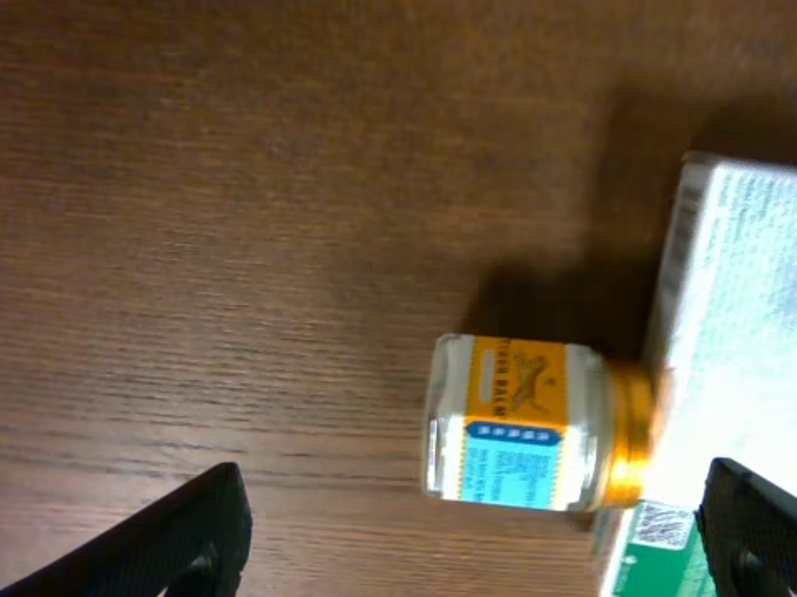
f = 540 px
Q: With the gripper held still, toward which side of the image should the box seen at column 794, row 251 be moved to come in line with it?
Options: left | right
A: left
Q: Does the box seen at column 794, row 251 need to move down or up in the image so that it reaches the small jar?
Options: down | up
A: down
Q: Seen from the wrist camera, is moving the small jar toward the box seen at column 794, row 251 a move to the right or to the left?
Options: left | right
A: right
